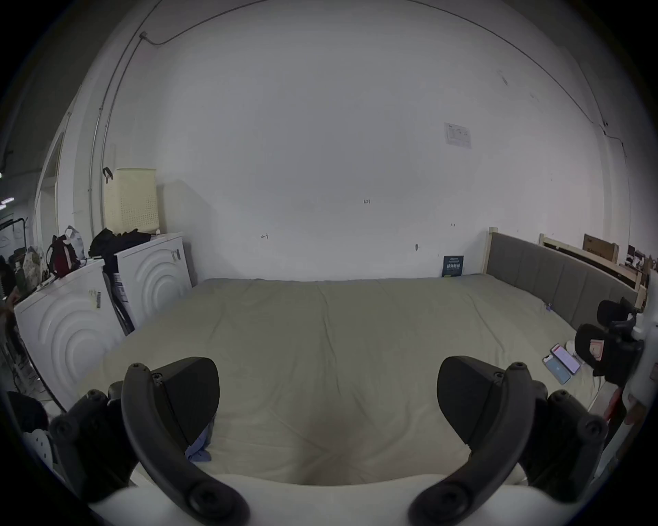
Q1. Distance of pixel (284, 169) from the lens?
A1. That's 1.076 meters.

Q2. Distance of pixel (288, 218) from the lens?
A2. That's 1.159 meters.

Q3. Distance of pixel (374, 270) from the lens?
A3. That's 1.237 meters.

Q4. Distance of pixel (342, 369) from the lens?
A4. That's 0.497 meters.

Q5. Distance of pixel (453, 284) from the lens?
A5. That's 0.991 meters.

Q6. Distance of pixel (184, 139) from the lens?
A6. That's 0.989 meters.

